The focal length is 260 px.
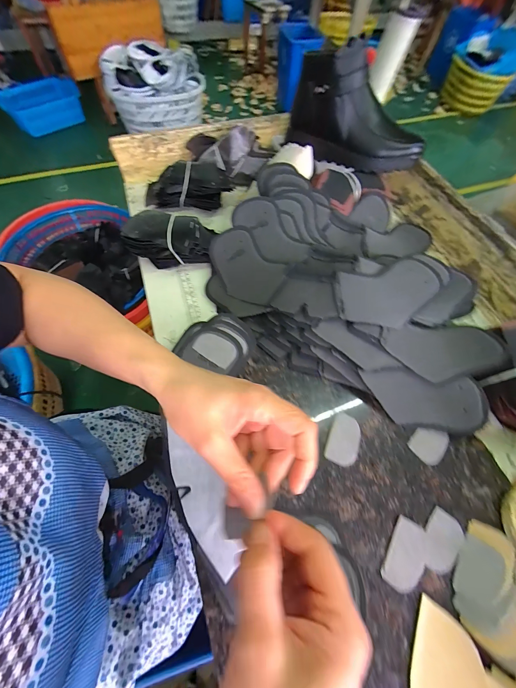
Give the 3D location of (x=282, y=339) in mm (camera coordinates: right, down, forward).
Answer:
(34, -6, 365)

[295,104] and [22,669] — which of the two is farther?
[295,104]

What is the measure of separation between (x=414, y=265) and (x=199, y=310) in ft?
1.055

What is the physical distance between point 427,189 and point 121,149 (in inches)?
23.15

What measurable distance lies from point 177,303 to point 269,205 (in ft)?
0.710

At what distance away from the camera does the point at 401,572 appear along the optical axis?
0.261 meters

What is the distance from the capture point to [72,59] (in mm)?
1626

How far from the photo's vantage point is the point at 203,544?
25.2 cm

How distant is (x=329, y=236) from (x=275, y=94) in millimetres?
2490

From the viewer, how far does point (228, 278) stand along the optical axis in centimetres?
42.2

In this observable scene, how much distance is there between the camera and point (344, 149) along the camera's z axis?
48.4cm

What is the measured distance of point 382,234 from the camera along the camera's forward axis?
0.475 meters

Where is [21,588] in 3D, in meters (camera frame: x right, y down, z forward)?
(-0.134, 0.139, 0.149)

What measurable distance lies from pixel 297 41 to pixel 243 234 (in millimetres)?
2371

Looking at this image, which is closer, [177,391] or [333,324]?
[177,391]

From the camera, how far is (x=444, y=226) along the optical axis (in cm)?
48.3

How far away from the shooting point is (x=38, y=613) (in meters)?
0.166

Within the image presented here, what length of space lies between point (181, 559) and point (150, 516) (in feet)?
0.243

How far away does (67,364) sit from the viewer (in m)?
1.201

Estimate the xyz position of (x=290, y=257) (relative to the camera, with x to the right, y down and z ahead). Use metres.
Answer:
(0.049, -0.129, 0.393)

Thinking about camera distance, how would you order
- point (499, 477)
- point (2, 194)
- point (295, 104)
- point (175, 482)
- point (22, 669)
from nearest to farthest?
point (22, 669)
point (175, 482)
point (499, 477)
point (295, 104)
point (2, 194)

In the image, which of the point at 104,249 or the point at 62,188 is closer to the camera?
the point at 104,249

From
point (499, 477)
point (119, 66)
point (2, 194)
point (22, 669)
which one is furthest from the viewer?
point (2, 194)
